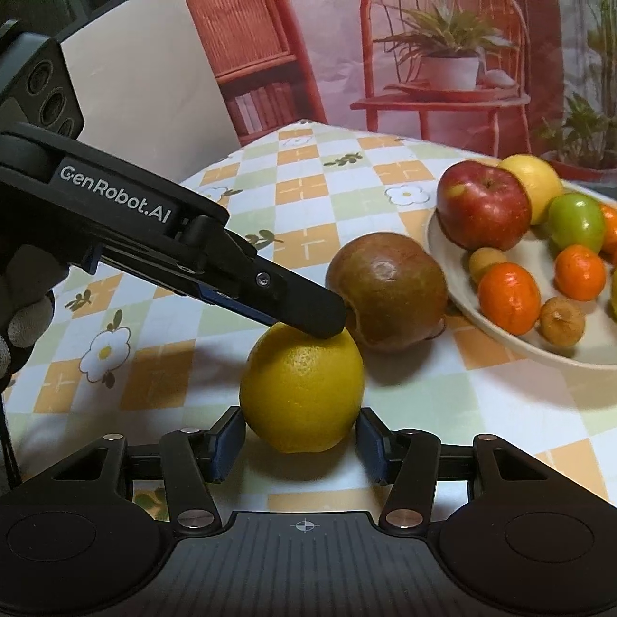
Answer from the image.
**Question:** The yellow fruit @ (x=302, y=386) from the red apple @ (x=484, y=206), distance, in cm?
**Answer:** 15.6

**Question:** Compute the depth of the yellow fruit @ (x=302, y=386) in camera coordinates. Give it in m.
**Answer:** 0.120

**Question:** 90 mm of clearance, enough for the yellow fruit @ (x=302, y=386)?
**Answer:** Yes.

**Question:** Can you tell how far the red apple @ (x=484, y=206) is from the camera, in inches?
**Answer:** 7.2

